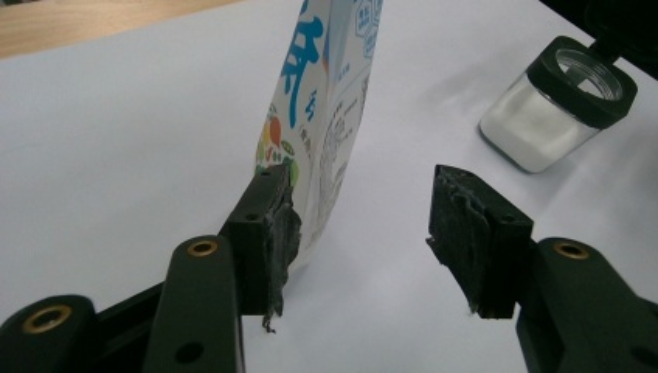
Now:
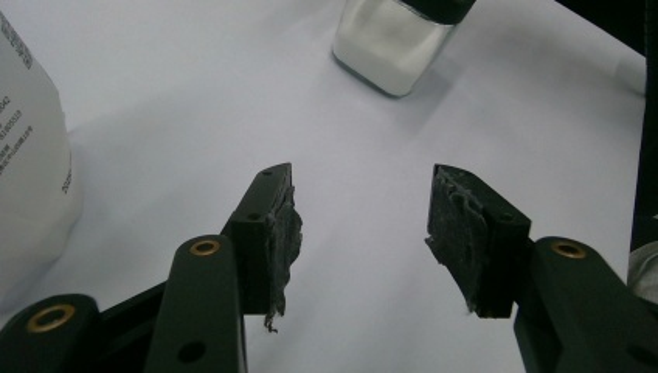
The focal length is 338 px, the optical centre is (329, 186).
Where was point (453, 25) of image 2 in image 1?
[600, 129]
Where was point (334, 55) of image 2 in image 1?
[481, 132]
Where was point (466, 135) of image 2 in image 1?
[588, 213]
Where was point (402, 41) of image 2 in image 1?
[548, 132]
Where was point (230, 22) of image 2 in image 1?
[400, 96]
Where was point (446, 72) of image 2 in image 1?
[569, 153]
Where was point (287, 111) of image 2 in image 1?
hidden
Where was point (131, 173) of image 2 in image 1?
[345, 210]
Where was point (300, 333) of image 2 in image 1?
[465, 353]
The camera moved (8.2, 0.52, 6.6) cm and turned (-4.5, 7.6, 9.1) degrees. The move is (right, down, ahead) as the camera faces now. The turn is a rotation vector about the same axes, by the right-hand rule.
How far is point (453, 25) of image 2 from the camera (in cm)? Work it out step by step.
In image 1: (600, 129)
Lens distortion: small
Corrected for the turn = (600, 129) rotated by (4.5, -7.6, -9.1) degrees = (525, 71)
Parallax in x = 525 - 453 = 72 px
Pixels from centre = 525 - 329 = 196 px
Depth = (focal length · move right - pixels from centre · move ahead) / parallax = (338 · 8.2 - 196 · 6.6) / 72 = (2771.6 - 1293.6) / 72 = 1478 / 72 = 20.5 cm
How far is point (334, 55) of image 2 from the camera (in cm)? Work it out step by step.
In image 1: (481, 132)
Lens distortion: small
Corrected for the turn = (481, 132) rotated by (4.5, -7.6, -9.1) degrees = (420, 88)
Parallax in x = 420 - 334 = 86 px
Pixels from centre = 420 - 329 = 91 px
Depth = (focal length · move right - pixels from centre · move ahead) / parallax = (338 · 8.2 - 91 · 6.6) / 86 = (2771.6 - 600.6) / 86 = 2171 / 86 = 25.2 cm
